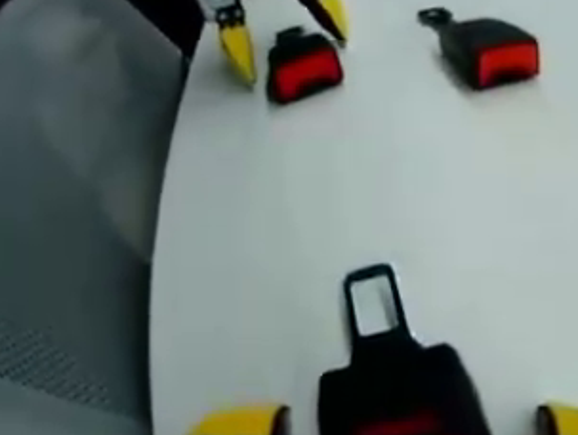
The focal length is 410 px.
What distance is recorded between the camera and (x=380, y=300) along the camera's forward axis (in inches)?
6.02

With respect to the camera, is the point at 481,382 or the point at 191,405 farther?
the point at 191,405

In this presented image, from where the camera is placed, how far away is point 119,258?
0.739ft

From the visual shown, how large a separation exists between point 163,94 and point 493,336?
0.353 m

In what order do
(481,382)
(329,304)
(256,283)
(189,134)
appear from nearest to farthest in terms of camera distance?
(481,382)
(329,304)
(256,283)
(189,134)

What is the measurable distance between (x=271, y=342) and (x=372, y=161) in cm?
10.8

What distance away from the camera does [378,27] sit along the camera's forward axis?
33.1 centimetres

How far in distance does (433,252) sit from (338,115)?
12.4 centimetres

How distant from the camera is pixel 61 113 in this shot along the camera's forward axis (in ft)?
0.780

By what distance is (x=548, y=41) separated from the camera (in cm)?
24.4

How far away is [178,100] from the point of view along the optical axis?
38.8cm

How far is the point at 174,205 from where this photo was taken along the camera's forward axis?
245mm

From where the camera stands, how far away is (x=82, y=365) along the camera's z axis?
0.526ft

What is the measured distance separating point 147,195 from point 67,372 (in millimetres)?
155

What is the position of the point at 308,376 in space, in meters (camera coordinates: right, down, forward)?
(0.005, 0.059, 0.143)

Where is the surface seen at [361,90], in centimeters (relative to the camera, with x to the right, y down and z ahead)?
(4.6, -8.6, 26.1)

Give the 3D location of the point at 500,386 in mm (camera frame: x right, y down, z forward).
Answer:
(68, 58, 113)

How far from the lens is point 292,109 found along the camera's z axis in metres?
0.271

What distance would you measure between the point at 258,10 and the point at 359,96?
31.5cm

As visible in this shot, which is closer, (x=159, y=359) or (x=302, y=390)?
(x=302, y=390)

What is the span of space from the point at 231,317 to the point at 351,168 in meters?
0.098

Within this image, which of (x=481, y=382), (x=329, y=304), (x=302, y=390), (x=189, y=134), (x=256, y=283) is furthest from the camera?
(x=189, y=134)

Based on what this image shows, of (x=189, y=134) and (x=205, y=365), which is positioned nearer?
(x=205, y=365)
